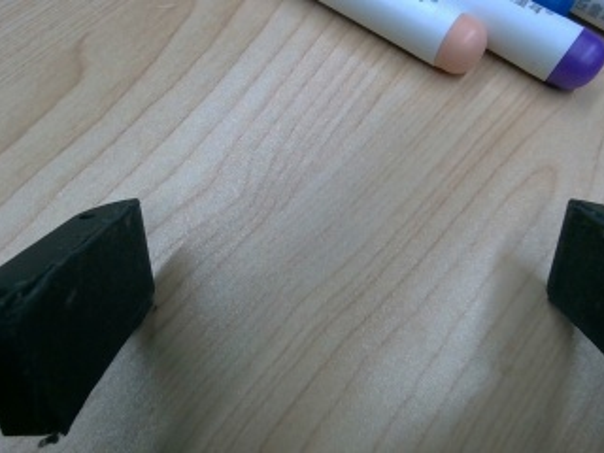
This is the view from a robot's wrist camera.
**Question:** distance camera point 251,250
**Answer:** 99 millimetres

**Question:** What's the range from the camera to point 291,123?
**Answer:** 112 millimetres

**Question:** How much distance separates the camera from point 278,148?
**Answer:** 110 millimetres

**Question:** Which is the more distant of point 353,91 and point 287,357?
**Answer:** point 353,91

